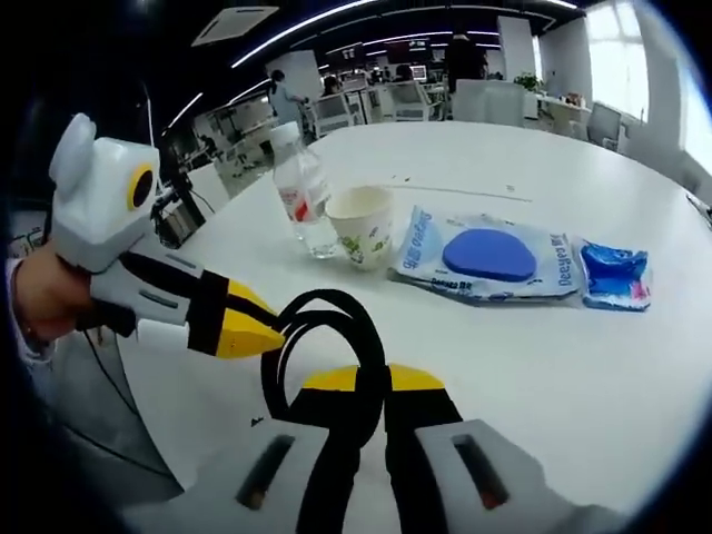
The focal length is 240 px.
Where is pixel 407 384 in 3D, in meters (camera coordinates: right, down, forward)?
(0.015, 0.049, 0.083)

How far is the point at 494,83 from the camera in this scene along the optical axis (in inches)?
38.48

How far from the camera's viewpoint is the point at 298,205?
252 mm

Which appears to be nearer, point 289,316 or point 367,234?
point 289,316

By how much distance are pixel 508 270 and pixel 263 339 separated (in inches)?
9.18

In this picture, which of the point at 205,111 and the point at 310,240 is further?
the point at 205,111

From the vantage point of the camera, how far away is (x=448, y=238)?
0.28 metres

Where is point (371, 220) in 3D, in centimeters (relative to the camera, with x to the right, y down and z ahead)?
(0.2, -3.8, 22.6)

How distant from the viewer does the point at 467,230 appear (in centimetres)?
27.2

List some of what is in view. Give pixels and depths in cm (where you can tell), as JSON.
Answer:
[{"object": "white round table", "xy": [577, 378]}, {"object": "paper cup", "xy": [362, 224], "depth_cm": 22.7}, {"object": "small blue packet", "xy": [614, 275]}, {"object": "clear water bottle", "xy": [303, 189]}, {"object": "coiled black cable", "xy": [334, 302]}]

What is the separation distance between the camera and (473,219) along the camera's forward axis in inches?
11.23

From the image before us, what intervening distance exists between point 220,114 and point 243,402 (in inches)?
229.03

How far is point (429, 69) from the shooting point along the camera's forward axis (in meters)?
2.31

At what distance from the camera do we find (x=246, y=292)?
0.15 metres

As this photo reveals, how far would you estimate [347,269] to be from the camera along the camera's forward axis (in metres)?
0.29

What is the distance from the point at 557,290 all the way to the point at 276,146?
33.0 centimetres

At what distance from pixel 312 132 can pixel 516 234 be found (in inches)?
143.73

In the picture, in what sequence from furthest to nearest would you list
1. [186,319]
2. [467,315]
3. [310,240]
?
1. [310,240]
2. [467,315]
3. [186,319]
